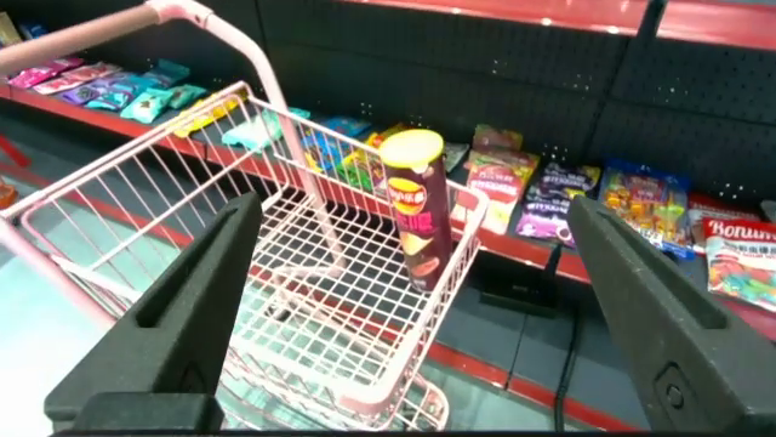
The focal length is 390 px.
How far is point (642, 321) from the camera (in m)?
0.09
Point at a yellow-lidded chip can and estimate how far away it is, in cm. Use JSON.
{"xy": [414, 147], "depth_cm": 42.4}
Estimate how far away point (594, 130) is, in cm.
83.6
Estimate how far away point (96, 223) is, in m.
1.51
